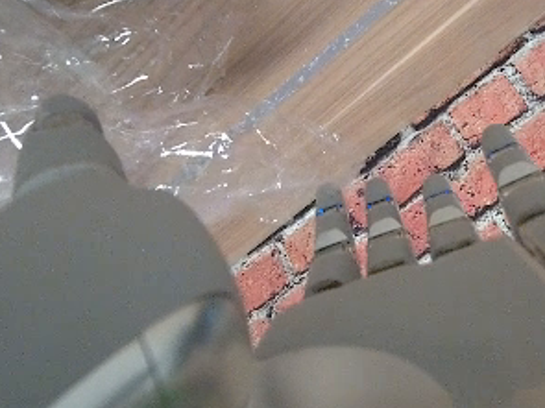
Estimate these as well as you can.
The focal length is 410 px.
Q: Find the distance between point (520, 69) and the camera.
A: Relative to the camera, point (520, 69) sits at a depth of 0.487m.
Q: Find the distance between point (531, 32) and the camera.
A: Relative to the camera, point (531, 32) sits at a depth of 0.485m.
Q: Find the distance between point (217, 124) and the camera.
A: Relative to the camera, point (217, 124) sits at a depth of 0.311m.
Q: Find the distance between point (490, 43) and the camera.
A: Relative to the camera, point (490, 43) sits at a depth of 0.456m.
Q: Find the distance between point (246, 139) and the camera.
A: Relative to the camera, point (246, 139) sits at a depth of 0.350m.
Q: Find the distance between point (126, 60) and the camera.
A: Relative to the camera, point (126, 60) sits at a depth of 0.222m.
